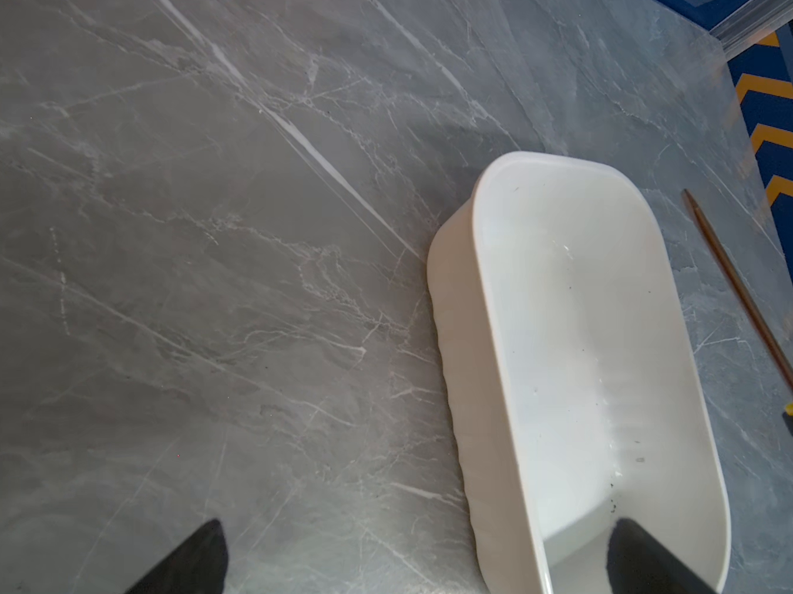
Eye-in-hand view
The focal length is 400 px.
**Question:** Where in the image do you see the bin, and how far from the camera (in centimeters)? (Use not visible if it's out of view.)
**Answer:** (x=486, y=338), 18.7 centimeters

